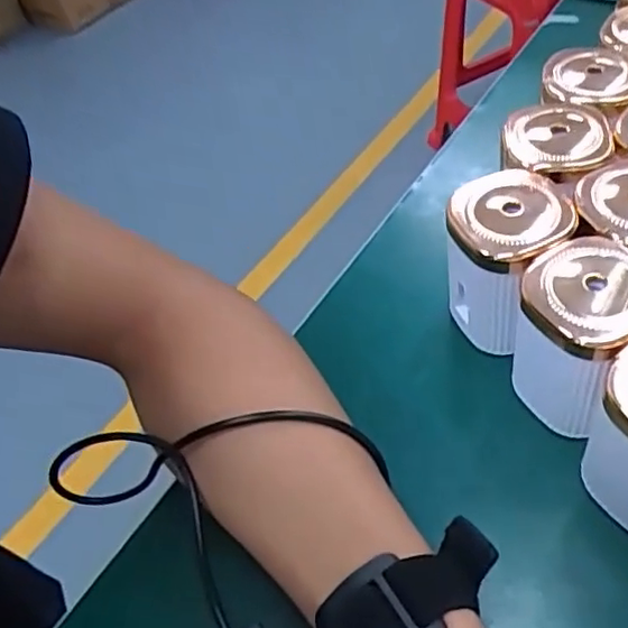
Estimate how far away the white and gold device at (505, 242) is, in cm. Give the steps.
Opposite edges: (511, 169), (511, 354)
True size ~ 9.2 cm
Apparent size = 354 - 169 = 185 px
Focal length ~ 680 px
Depth = focal length * true size / apparent size = 680 * 9.2 / 185 = 33.8 cm
